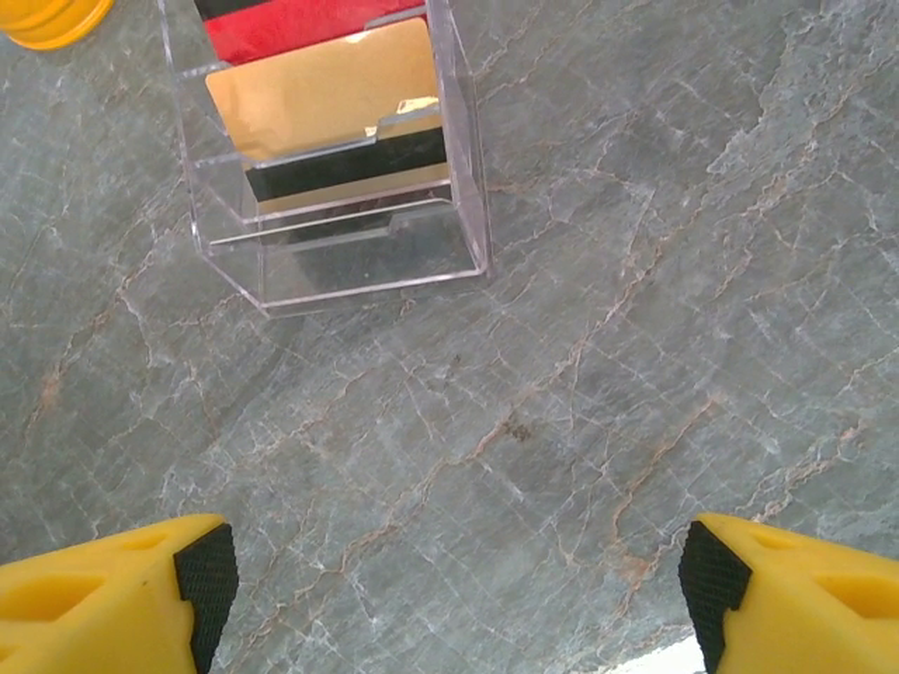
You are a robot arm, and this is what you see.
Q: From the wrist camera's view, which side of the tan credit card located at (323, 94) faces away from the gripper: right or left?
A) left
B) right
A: A) left
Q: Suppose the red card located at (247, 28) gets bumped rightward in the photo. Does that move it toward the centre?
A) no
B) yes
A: B) yes
